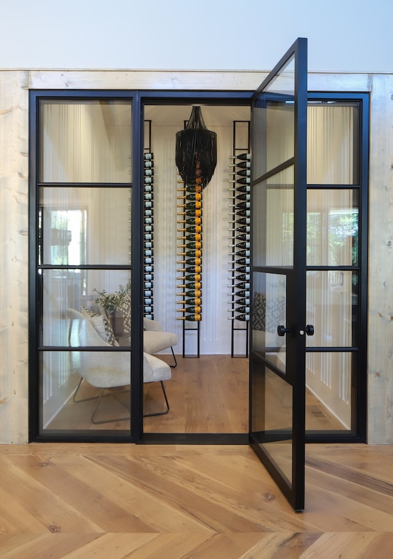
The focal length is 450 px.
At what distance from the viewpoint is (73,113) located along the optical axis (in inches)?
115

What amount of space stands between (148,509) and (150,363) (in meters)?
1.32

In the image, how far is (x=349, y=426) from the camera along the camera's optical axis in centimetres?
301

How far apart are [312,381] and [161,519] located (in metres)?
1.34

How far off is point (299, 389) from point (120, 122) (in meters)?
2.01

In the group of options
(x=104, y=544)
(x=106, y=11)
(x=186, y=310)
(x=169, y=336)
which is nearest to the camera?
(x=104, y=544)

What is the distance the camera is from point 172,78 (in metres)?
2.90

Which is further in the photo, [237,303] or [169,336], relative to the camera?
[237,303]

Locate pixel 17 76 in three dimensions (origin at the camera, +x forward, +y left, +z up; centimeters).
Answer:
(288, 116, 131)

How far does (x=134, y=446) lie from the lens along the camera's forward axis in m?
2.93

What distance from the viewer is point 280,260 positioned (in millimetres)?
2459

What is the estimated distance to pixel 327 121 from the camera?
295 centimetres

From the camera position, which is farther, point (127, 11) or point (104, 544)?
point (127, 11)

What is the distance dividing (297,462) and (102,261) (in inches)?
66.5

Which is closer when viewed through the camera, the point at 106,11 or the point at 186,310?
the point at 106,11

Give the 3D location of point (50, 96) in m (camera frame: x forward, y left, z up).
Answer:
(2.90, 0.95, 1.19)

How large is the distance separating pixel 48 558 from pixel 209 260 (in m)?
4.38

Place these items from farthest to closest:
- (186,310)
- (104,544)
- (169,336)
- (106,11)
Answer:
(186,310), (169,336), (106,11), (104,544)

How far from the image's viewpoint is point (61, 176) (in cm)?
293

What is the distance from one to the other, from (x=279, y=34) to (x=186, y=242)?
124 inches

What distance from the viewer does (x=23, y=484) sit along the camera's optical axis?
7.91ft

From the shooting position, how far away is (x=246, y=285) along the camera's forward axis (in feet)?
18.1

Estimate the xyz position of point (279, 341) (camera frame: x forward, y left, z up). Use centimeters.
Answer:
(247, -46, -34)
